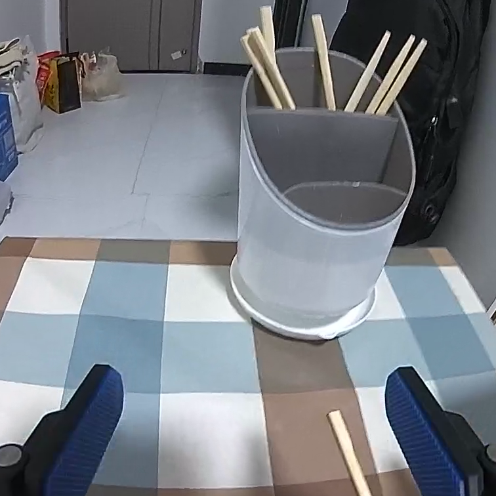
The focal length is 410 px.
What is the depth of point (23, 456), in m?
0.067
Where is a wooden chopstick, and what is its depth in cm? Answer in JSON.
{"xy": [338, 424], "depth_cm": 23.4}
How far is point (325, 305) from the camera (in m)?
0.265
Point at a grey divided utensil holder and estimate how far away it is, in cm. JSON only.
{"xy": [305, 193], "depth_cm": 22.7}
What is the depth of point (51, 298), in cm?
28.6
